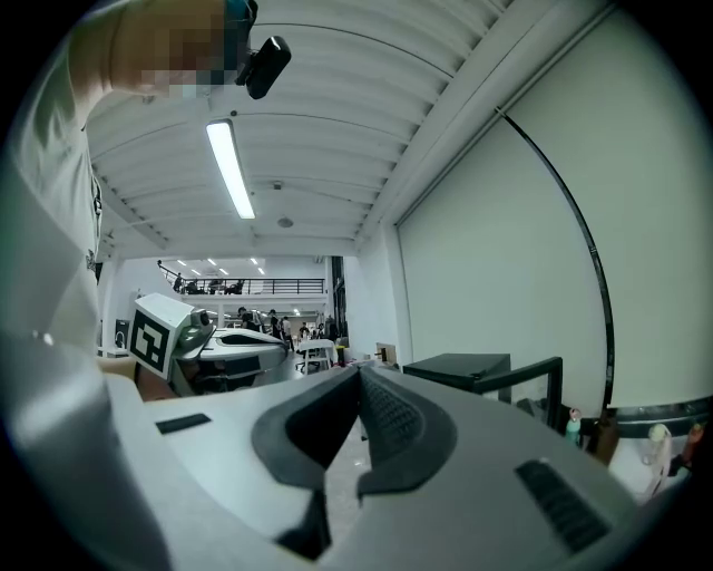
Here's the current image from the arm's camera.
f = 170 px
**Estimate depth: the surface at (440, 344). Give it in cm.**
152.6 cm

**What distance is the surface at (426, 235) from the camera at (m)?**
1.737 m

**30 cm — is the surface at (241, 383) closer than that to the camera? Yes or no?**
Yes

